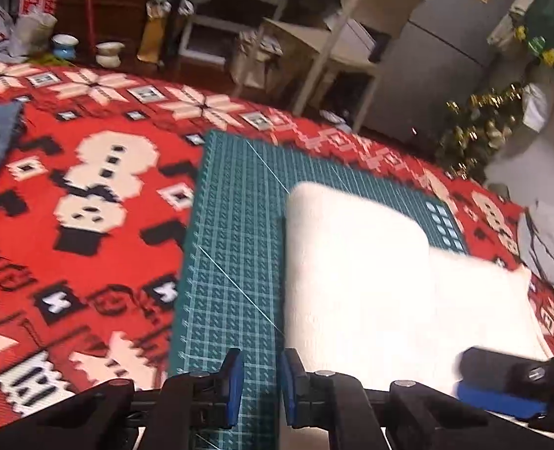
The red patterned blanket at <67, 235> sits 21.7 centimetres from the camera.
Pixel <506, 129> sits 139.9 centimetres from the camera.
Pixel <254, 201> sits 30.6 centimetres from the camera.
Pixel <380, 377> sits 17.5 centimetres from the camera.
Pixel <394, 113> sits 176.6 centimetres from the camera.
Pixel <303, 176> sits 36.0 centimetres from the camera.
